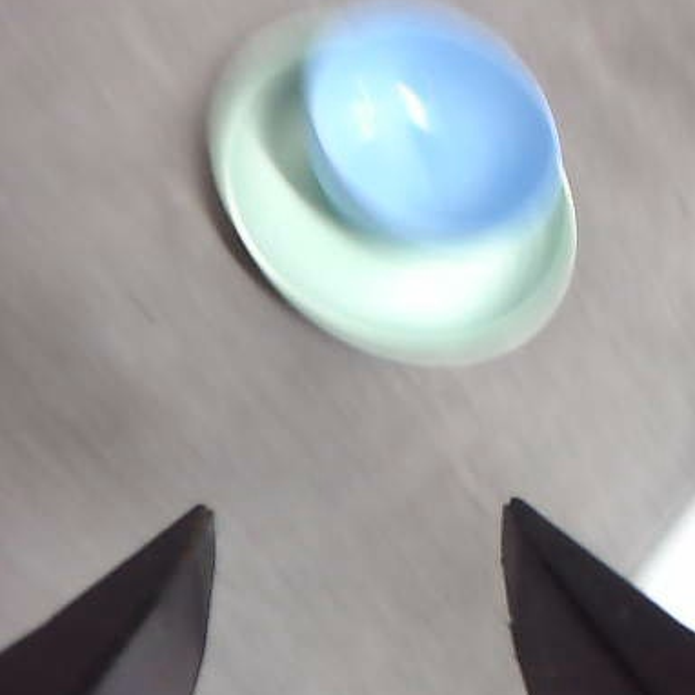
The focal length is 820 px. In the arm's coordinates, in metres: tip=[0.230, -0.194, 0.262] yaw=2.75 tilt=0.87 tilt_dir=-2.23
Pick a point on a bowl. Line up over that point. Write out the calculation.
Bowl: at (432, 122)
Going straight down, the gripper lands at: (181, 670)
Error right in the image ≈ 0.109 m
Error up in the image ≈ 0.285 m
Image right, in the arm's axes = (cos(yaw), sin(yaw)) = (cos(2.75), sin(2.75)) = (-0.924, 0.382)
Image up, in the arm's axes = (-sin(yaw), cos(yaw)) = (-0.382, -0.924)
Move = error right × image right + error up × image up = 0.109 × (-0.924, 0.382) + 0.285 × (-0.382, -0.924) = (-0.210, -0.222) m
Goal = tip + move = (0.230, -0.194) + (-0.210, -0.222) = (0.020, -0.416) m
Length of the move = √((-0.210)² + (-0.222)²) = 0.306 m
Lined up before the move (within 0.02 m)? 0.306 ≥ 0.02, so no
